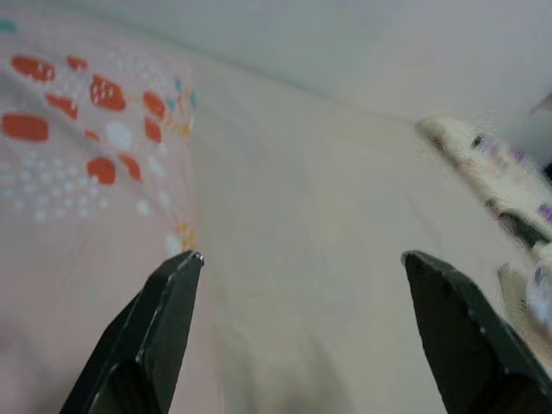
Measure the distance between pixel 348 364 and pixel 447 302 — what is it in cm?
39.3

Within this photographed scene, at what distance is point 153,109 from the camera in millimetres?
390

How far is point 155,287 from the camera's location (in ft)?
0.266

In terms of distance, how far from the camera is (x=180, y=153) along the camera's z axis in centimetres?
40.3

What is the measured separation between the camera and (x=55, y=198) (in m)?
0.245

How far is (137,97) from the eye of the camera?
14.91 inches

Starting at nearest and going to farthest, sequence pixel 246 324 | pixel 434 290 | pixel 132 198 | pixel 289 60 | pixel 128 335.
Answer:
pixel 128 335, pixel 434 290, pixel 132 198, pixel 246 324, pixel 289 60

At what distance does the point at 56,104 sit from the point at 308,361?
0.371 m

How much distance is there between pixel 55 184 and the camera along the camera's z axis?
0.252 meters

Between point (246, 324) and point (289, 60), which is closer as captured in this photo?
point (246, 324)

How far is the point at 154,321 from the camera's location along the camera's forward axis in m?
0.073

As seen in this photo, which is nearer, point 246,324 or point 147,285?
point 147,285

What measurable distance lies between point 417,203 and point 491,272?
220mm

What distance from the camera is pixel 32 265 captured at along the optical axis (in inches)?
8.23

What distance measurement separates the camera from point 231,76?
852 millimetres

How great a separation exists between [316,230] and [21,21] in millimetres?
465

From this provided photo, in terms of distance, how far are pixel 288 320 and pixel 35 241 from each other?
303mm

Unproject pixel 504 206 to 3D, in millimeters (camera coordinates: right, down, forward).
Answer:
(672, 6, 1038)

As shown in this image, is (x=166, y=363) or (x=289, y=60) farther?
(x=289, y=60)

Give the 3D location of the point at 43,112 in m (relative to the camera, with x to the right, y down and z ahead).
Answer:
(-0.193, -0.076, 0.288)

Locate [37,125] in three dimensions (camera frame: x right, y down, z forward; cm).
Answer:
(-19.1, -6.3, 27.7)

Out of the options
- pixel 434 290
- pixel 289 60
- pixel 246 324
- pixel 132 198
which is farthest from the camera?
pixel 289 60

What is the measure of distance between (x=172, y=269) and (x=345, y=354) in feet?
1.347
